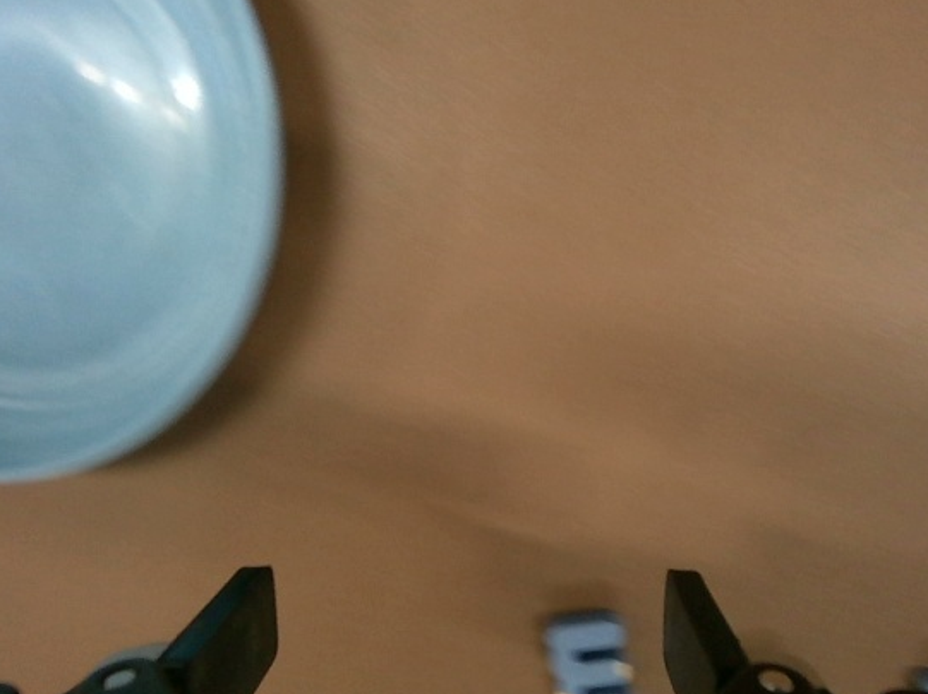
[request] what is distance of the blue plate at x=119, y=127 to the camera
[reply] about 19.9 cm
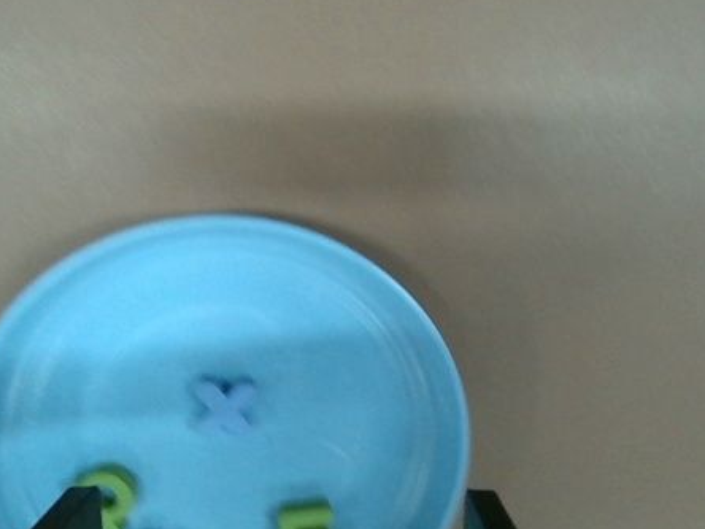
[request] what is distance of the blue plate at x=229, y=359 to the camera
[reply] about 25.6 cm
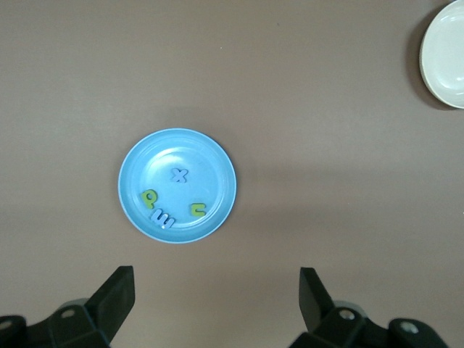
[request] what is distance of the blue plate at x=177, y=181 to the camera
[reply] about 49.9 cm
